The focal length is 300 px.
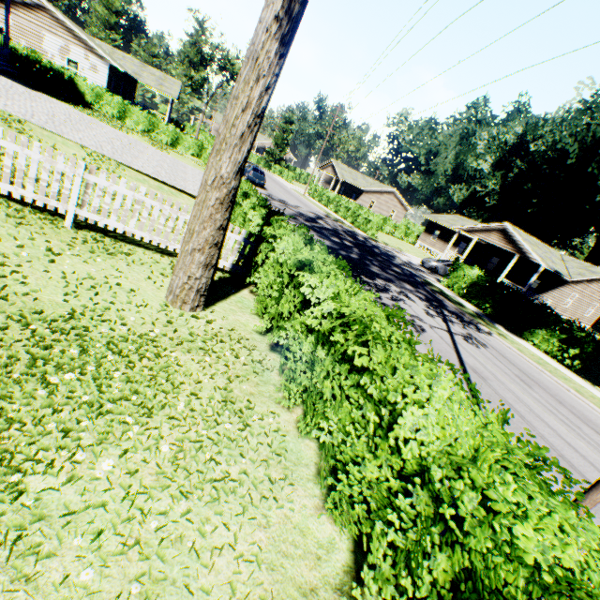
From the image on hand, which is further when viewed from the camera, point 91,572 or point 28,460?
point 28,460

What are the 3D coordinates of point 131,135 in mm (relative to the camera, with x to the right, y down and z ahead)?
(-11981, -11714, 21359)

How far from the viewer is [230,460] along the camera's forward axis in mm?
3596

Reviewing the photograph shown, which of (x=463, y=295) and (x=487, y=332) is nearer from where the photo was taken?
(x=487, y=332)

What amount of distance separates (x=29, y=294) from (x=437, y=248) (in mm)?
45214

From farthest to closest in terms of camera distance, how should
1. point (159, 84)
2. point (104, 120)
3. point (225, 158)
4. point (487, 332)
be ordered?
point (159, 84)
point (104, 120)
point (487, 332)
point (225, 158)

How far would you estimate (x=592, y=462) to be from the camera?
24.8ft

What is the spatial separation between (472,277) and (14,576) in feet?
77.8

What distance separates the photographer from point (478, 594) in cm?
210

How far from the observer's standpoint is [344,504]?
3.12m

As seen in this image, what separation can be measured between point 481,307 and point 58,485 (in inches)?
891

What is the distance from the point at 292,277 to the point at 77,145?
12.3 meters

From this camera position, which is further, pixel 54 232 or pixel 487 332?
pixel 487 332

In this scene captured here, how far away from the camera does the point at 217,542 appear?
9.54ft

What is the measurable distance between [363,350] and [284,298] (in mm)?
2497

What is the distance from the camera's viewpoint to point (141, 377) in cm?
421

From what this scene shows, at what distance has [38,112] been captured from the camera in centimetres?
1352

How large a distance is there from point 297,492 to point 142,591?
178 centimetres

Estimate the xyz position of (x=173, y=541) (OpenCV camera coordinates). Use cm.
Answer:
(-117, 223, 278)

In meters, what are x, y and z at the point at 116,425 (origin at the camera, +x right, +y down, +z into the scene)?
(-2.12, 1.45, 3.47)

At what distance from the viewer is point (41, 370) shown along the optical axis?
11.7ft

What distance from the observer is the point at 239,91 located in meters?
4.71

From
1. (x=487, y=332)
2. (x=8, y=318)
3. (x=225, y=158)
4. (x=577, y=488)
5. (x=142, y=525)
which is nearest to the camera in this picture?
(x=142, y=525)
